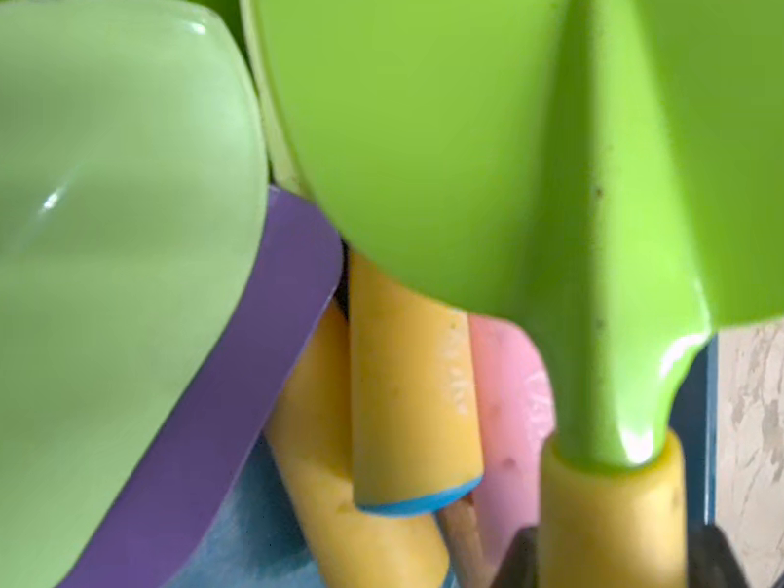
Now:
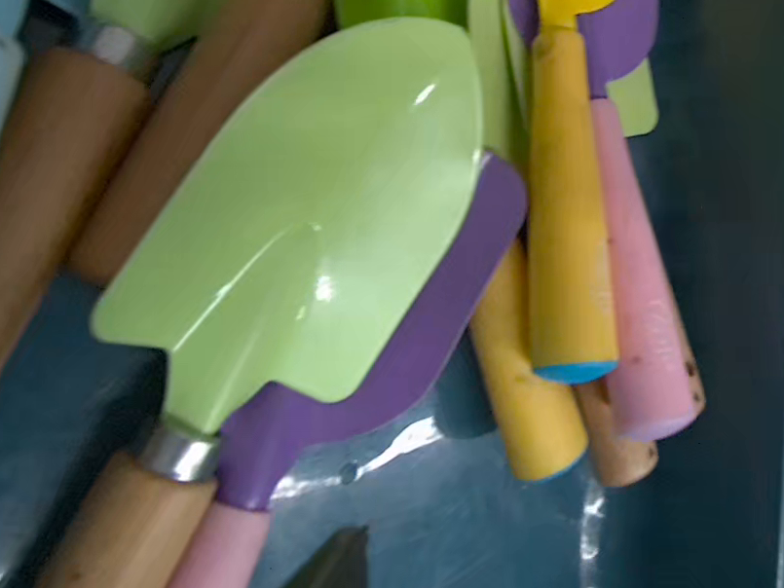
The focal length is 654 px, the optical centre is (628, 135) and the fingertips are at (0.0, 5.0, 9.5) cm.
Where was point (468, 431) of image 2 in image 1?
[279, 564]
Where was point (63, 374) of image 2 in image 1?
out of view
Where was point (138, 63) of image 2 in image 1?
out of view
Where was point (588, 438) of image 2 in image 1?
[451, 557]
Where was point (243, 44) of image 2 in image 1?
out of view
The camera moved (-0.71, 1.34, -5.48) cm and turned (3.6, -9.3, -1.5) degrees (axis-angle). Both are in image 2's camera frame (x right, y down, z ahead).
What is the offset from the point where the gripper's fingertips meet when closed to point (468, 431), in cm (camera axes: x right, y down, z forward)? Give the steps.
Same point in image 1: (279, 564)
Lens distortion: small
With the camera's turn undone = (279, 564) rotated by (-3.6, 9.3, 1.5) degrees = (383, 584)
Parallax in y = 584 - 431 = 153 px
Pixels from centre = 584 - 135 = 449 px
Depth = (focal length · move down - pixels from centre · move ahead) / parallax = (654 · 1.34 - 449 · (-5.48)) / 153 = (876.36 - (-2460.52)) / 153 = 3336.88 / 153 = 21.8 cm
Right of the camera ≈ -5.3 cm
Down from the camera ≈ 9.3 cm
From the fingertips = (right, down, depth) - fingertips = (-5.3, 9.3, 21.8) - (0.0, 5.0, 9.5) = (-5.3, 4.3, 12.3) cm
Between the fingers? no
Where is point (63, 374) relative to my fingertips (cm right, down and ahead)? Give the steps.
Same point in image 1: out of view, so can't triangulate
Estimated depth ≈ 14.5 cm
Right of the camera ≈ -12.5 cm
Down from the camera ≈ 5.0 cm
From the fingertips = (right, down, depth) - fingertips = (-12.5, 5.0, 14.5) - (0.0, 5.0, 9.5) = (-12.5, 0.0, 5.0) cm
Between the fingers? no
